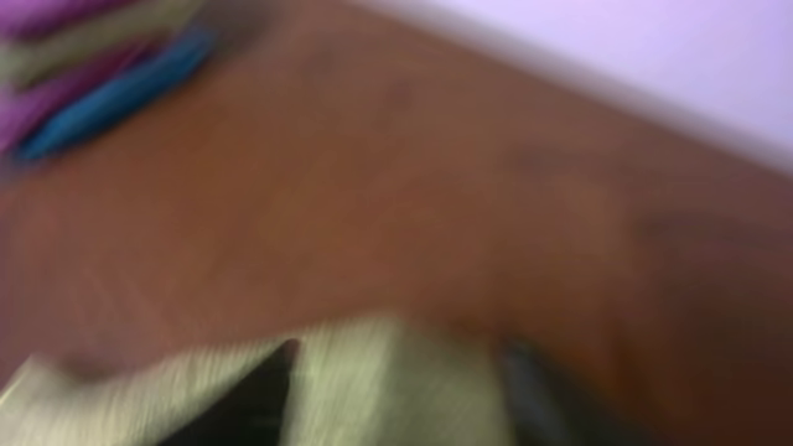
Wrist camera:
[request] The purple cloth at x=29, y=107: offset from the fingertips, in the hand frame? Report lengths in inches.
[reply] 9.9 inches to the left, then 1.1 inches up, then 8.2 inches forward
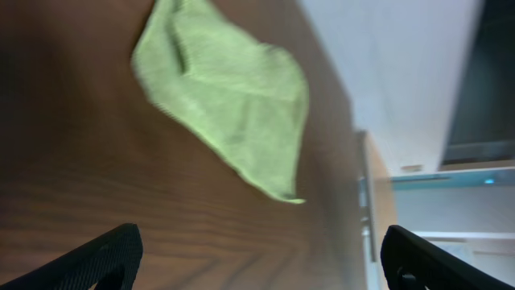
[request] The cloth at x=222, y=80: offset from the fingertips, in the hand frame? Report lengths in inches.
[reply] 1.5 inches to the left, then 0.5 inches up, then 8.0 inches forward
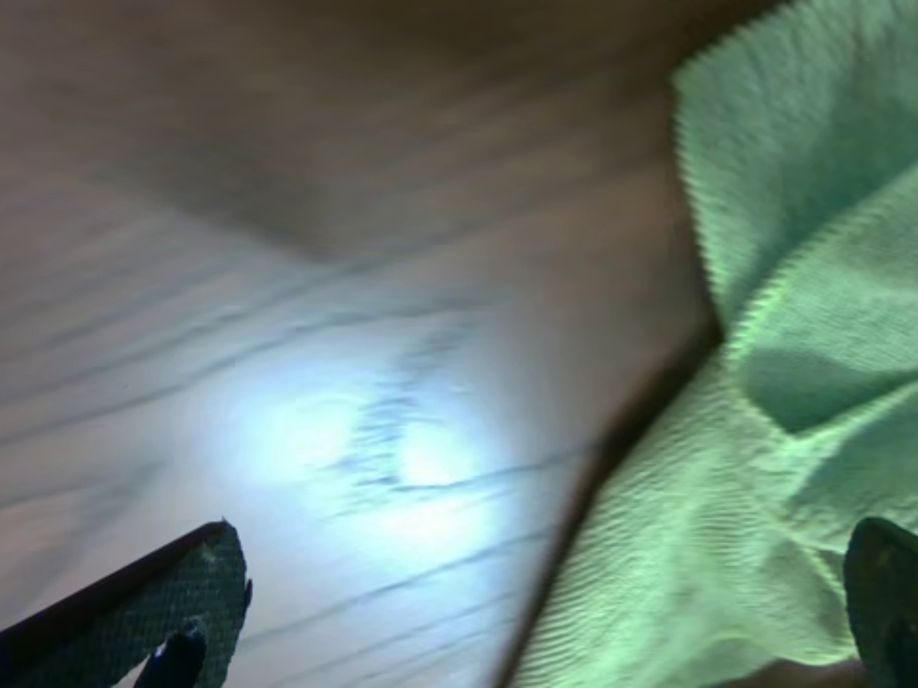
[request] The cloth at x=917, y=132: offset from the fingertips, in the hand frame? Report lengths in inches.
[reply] 3.7 inches to the right, then 2.2 inches up, then 3.5 inches forward
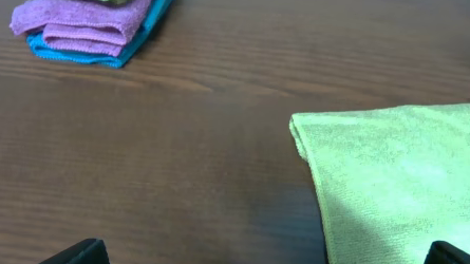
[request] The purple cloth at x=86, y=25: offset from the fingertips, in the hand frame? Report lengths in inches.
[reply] 6.2 inches to the left, then 1.1 inches up, then 9.5 inches forward
